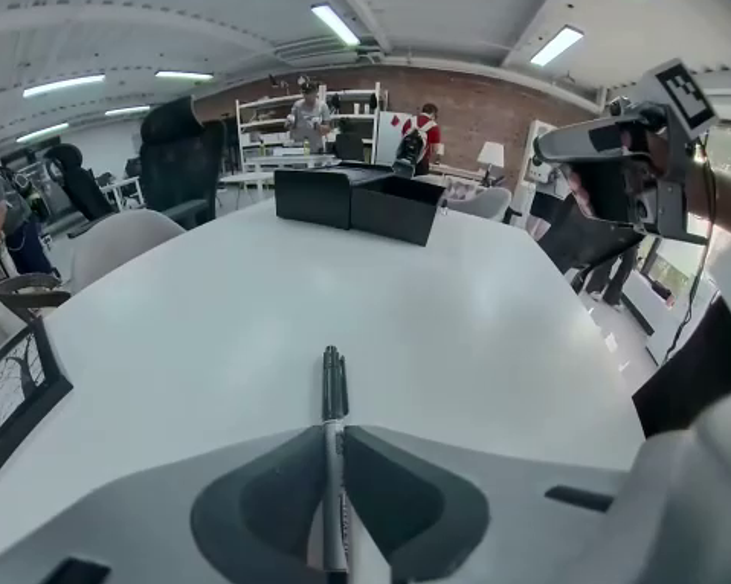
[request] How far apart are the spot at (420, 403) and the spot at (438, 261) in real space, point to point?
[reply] approx. 20.3 centimeters
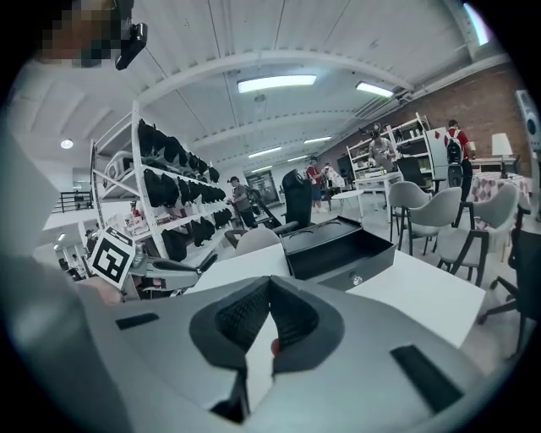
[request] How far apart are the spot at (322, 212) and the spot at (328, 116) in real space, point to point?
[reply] approx. 284.9 centimeters
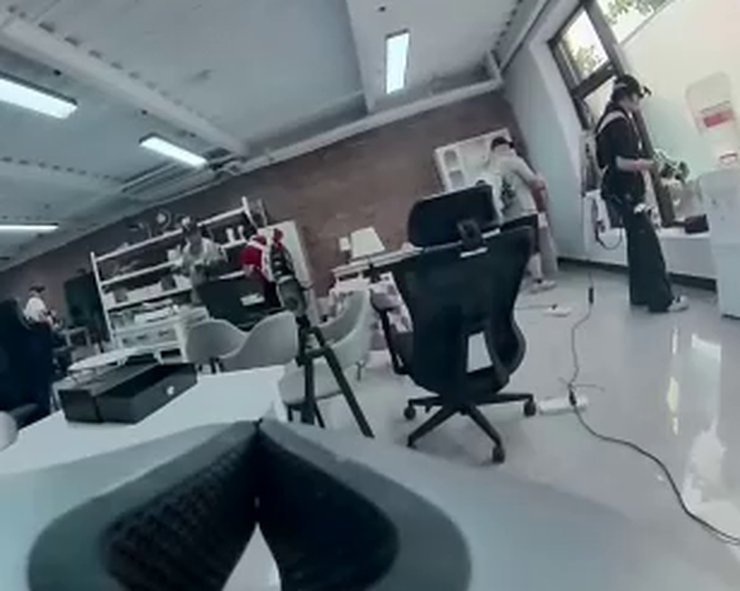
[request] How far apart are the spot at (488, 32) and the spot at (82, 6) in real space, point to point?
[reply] approx. 406.1 centimeters
